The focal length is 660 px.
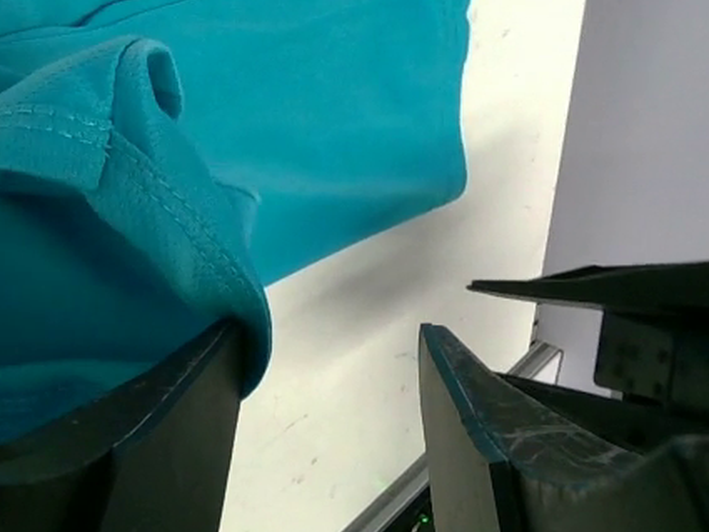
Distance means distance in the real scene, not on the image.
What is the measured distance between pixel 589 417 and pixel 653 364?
48 mm

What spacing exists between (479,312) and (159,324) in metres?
0.458

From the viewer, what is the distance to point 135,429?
0.086m

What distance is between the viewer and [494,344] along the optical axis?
2.091 ft

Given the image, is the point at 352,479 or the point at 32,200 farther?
the point at 352,479

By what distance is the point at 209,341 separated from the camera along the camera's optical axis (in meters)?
0.130

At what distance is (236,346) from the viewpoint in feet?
0.461

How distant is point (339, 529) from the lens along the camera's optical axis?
0.530 metres

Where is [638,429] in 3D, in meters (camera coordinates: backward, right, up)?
(-0.261, 0.114, -0.065)

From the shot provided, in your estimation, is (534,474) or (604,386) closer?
(534,474)

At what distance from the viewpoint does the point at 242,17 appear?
0.873 feet

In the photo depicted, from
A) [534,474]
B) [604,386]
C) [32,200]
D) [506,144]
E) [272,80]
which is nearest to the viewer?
[534,474]

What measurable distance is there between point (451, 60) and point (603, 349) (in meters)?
0.183

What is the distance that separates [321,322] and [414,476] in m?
0.259

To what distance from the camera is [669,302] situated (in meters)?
0.268

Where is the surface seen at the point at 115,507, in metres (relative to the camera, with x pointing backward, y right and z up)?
(-0.074, -0.027, -0.028)

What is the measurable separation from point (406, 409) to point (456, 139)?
23.7 cm

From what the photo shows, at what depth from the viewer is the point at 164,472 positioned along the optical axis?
0.302 feet

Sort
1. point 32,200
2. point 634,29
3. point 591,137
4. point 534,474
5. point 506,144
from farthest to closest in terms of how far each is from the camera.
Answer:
point 591,137, point 634,29, point 506,144, point 32,200, point 534,474

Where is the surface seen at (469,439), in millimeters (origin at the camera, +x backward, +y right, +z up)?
(-84, 15, -22)

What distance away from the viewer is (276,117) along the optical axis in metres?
0.300

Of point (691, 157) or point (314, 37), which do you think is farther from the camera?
point (691, 157)

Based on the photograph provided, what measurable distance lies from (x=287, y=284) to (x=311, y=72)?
4.69 inches
